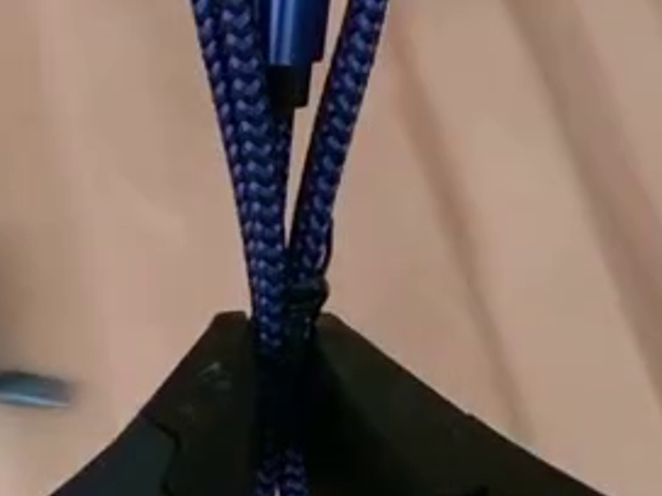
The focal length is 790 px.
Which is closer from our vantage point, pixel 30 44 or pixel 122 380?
pixel 122 380

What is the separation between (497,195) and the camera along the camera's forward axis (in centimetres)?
30.1

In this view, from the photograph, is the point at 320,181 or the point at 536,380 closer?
the point at 320,181

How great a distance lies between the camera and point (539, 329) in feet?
0.95

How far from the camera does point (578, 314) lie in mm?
289

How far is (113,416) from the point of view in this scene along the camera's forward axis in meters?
0.30

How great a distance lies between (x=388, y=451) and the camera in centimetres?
7.0

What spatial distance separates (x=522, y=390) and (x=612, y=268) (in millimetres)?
52

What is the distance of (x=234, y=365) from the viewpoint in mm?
87

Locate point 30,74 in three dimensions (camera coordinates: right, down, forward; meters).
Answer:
(-0.137, -0.079, 0.340)

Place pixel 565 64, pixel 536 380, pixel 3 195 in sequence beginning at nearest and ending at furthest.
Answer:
1. pixel 536 380
2. pixel 565 64
3. pixel 3 195

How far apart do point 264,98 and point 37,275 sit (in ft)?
0.86

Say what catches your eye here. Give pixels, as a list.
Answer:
- blue-purple braided USB-C cable [283,49]

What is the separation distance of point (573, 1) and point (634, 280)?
10.7 centimetres

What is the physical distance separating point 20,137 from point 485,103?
0.20 meters

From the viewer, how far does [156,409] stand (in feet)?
0.25

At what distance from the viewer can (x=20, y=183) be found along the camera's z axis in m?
0.33

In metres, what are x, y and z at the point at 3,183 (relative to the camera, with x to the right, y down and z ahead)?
(-0.145, -0.029, 0.332)
